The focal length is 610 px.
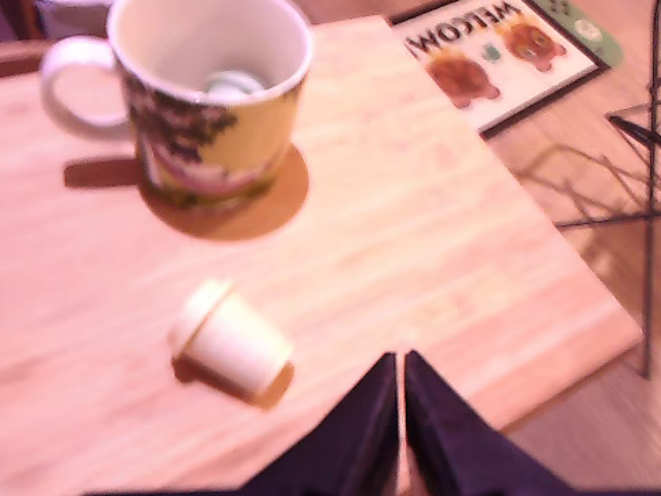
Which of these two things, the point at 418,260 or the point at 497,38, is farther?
the point at 497,38

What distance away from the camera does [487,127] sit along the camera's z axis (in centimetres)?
147.8

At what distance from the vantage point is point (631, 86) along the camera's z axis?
1.702 metres

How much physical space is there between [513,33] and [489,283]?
1604 mm

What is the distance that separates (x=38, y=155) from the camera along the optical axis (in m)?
0.305

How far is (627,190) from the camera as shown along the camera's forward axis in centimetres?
146.5

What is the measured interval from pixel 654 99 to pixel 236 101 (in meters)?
0.849

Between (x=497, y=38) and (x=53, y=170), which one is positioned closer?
(x=53, y=170)

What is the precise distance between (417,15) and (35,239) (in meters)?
1.574

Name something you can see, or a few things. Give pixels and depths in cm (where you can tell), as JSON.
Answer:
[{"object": "coffee capsule", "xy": [230, 340], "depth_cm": 23.9}, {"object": "welcome mat", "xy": [500, 45], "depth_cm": 167.2}, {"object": "table", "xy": [478, 256], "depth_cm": 32.0}, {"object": "coffee cup", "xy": [216, 86]}]

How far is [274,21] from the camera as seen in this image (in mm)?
284

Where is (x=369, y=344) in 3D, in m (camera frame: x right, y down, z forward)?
(0.018, 0.044, 0.280)

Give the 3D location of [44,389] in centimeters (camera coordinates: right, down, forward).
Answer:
(-10.9, 5.4, 24.5)

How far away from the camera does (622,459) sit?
1.073 metres

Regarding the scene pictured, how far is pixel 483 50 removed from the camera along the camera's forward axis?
5.392 ft

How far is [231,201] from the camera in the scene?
29.8cm

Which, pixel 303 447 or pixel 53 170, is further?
pixel 53 170

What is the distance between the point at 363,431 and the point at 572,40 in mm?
1919
